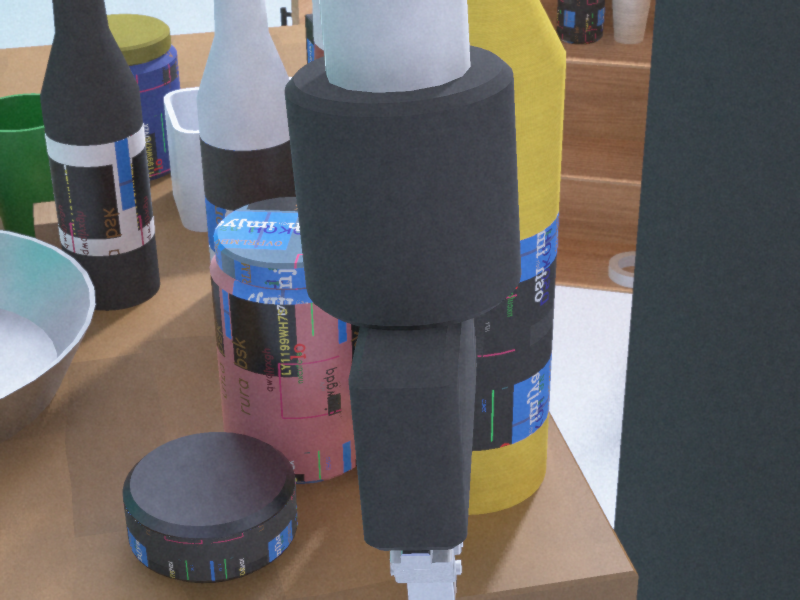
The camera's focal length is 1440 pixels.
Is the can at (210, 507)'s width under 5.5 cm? nope
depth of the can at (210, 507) 68.8 cm
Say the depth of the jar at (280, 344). 71.1 cm
